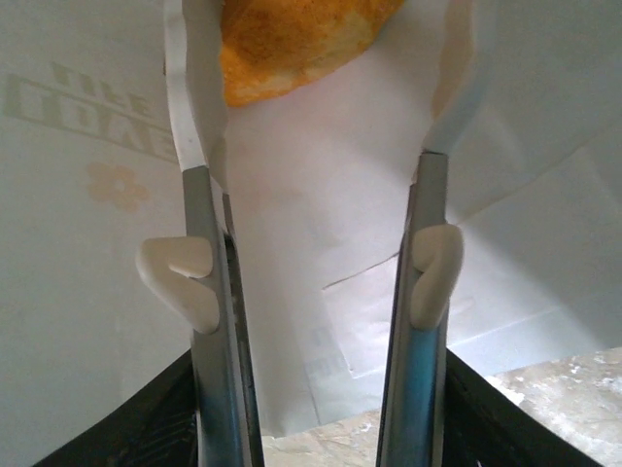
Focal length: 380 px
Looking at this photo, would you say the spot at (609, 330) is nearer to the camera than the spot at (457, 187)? Yes.
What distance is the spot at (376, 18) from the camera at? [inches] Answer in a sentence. The image puts the spot at (376, 18) at a depth of 6.3 inches.
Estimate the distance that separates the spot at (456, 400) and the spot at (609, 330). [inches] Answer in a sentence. The estimated distance from the spot at (609, 330) to the spot at (456, 400) is 3.7 inches.
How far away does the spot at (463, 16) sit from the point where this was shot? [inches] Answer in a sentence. The spot at (463, 16) sits 5.8 inches from the camera.
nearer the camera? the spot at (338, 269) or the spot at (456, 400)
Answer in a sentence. The nearer to the camera, of the spot at (338, 269) and the spot at (456, 400), is the spot at (456, 400).
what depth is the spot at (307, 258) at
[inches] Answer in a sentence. The camera sees the spot at (307, 258) at a depth of 8.2 inches.
